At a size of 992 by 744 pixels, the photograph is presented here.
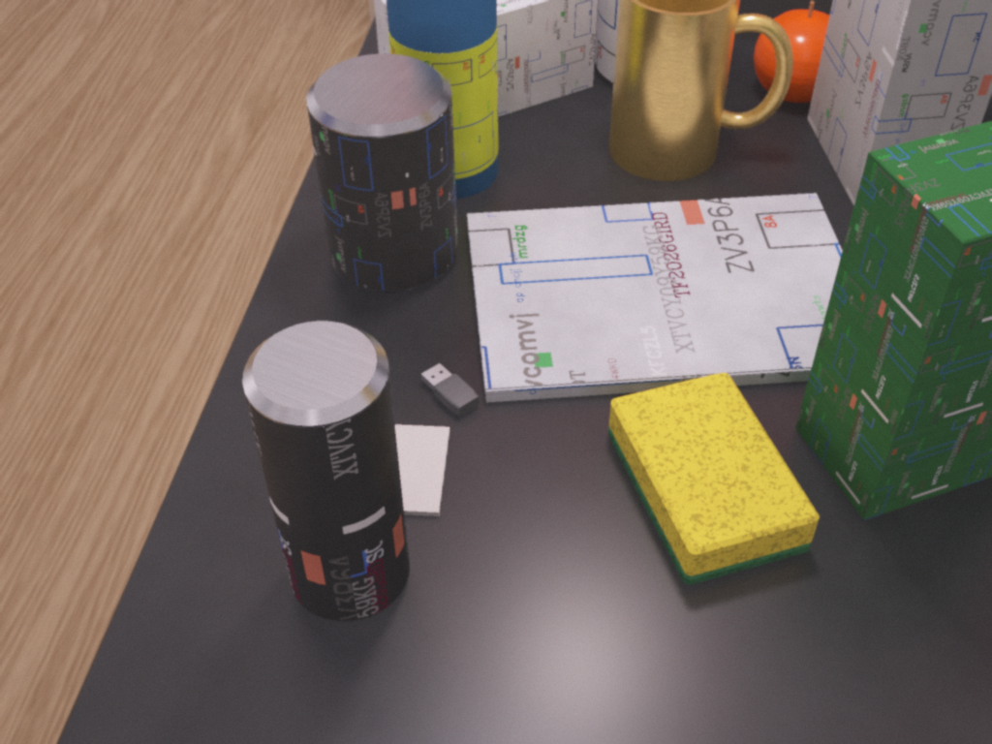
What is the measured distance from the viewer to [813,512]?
50.9 centimetres

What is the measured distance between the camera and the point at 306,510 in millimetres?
443

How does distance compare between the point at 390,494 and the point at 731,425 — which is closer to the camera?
the point at 390,494

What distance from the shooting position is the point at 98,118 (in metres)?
2.137

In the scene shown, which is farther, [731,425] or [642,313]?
[642,313]

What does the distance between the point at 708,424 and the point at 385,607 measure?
0.562 feet

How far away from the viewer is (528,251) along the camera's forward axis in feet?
2.164

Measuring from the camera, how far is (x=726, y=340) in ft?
1.995

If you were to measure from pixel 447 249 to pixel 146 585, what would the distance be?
244mm

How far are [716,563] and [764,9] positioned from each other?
753mm

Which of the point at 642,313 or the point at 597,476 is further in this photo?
the point at 642,313

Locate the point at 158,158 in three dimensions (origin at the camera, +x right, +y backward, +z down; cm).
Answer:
(-59.3, -204.9, -37.5)

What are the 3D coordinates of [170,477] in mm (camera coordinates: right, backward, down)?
(-432, -1547, 139)

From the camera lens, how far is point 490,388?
58.6 centimetres

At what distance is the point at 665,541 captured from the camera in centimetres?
52.6

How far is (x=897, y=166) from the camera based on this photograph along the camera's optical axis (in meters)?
0.451

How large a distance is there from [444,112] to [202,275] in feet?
4.319

